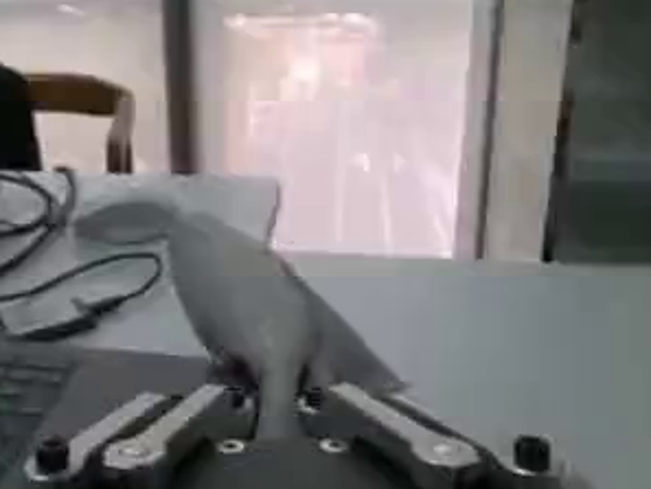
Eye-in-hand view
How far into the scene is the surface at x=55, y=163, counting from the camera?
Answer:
Approx. 187.6 centimeters
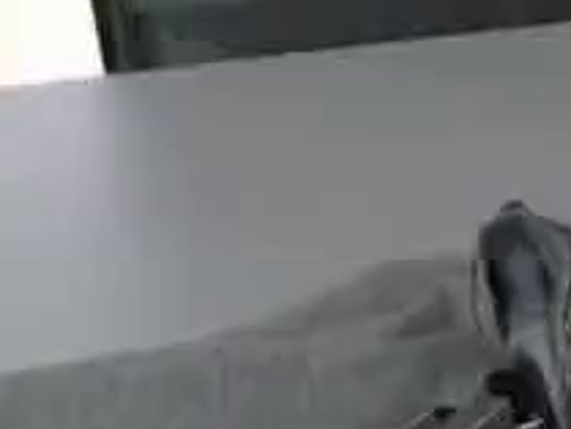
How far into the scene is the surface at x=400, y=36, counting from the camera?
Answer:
Approx. 152.7 centimeters
